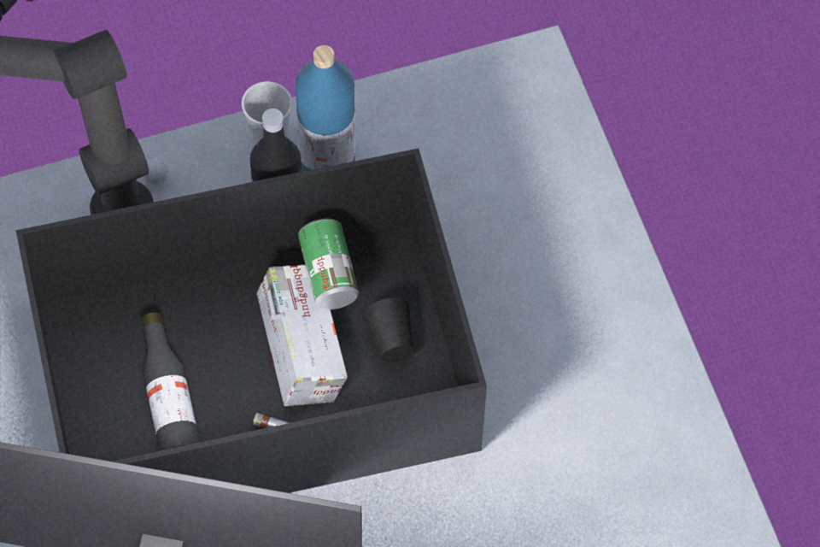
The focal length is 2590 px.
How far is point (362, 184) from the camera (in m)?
3.85
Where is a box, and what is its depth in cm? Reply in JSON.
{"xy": [301, 338], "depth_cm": 381.2}
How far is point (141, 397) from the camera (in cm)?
386.2
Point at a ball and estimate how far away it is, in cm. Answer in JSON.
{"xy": [156, 171], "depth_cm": 400.8}
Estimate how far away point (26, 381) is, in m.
3.88
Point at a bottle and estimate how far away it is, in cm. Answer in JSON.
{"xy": [325, 111], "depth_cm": 384.4}
